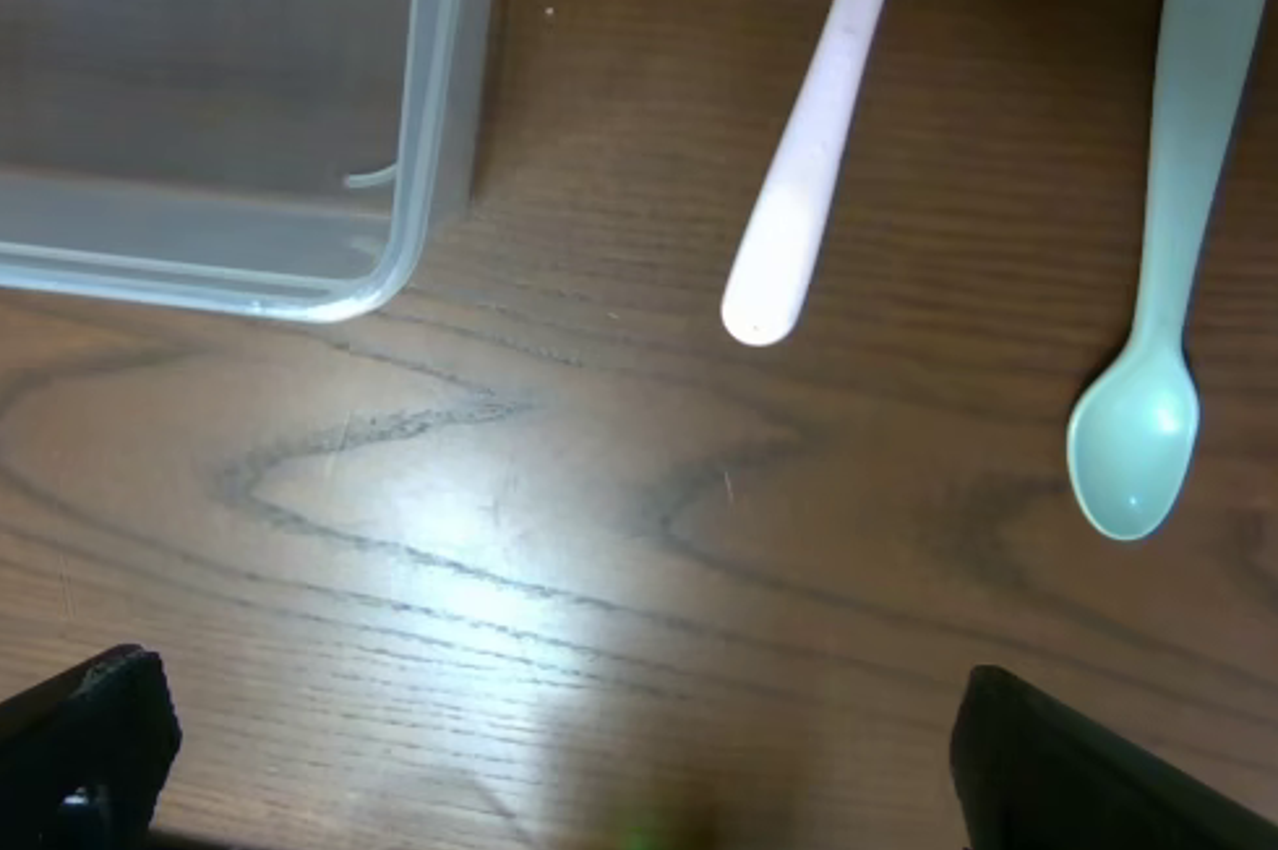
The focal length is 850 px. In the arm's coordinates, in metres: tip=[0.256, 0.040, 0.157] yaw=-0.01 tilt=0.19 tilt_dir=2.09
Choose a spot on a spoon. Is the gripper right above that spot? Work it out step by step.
Spoon: at (1135, 421)
Where the gripper would land: (606, 385)
Gap right in the image ≈ 0.148 m
Gap up in the image ≈ -0.003 m
Image right, in the arm's axes = (cos(yaw), sin(yaw)) = (cos(-0.01), sin(-0.01)) = (1.000, -0.010)
Image up, in the arm's axes = (-sin(yaw), cos(yaw)) = (0.010, 1.000)
Move = gap right × image right + gap up × image up = 0.148 × (1.000, -0.010) + (-0.003) × (0.010, 1.000) = (0.148, -0.004) m
Target = tip + move = (0.256, 0.040) + (0.148, -0.004) = (0.404, 0.036) m
Length of the move = √(0.148² + (-0.004)²) = 0.148 m
Lined up (within 0.02 m)? 0.148 ≥ 0.02, so no
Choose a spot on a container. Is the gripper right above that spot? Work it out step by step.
Container: at (121, 123)
Where the gripper would land: (606, 385)
Gap right in the image ≈ -0.146 m
Gap up in the image ≈ 0.076 m
Image right, in the arm's axes = (cos(yaw), sin(yaw)) = (cos(-0.01), sin(-0.01)) = (1.000, -0.010)
Image up, in the arm's axes = (-sin(yaw), cos(yaw)) = (0.010, 1.000)
Move = gap right × image right + gap up × image up = -0.146 × (1.000, -0.010) + 0.076 × (0.010, 1.000) = (-0.145, 0.077) m
Target = tip + move = (0.256, 0.040) + (-0.145, 0.077) = (0.111, 0.117) m
Length of the move = √((-0.145)² + 0.077²) = 0.164 m
Lined up (within 0.02 m)? 0.164 ≥ 0.02, so no
